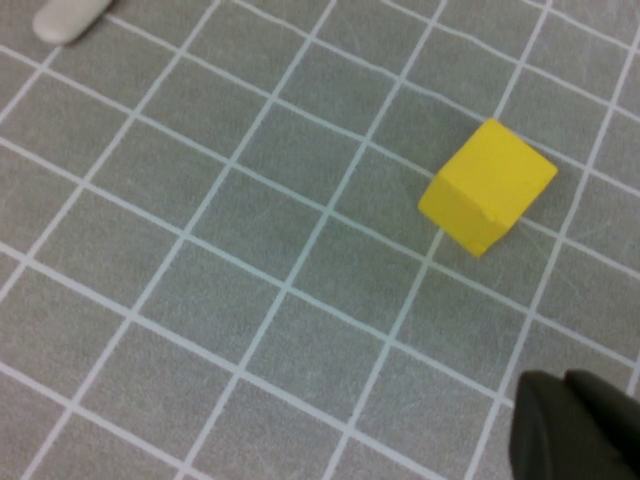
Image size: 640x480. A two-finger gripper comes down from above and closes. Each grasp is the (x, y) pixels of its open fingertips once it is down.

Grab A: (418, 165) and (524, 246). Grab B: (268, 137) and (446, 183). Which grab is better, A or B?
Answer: A

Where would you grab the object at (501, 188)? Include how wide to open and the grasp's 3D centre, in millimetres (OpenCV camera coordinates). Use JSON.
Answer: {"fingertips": [[423, 159], [528, 243]], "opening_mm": 58, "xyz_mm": [70, -24, 263]}

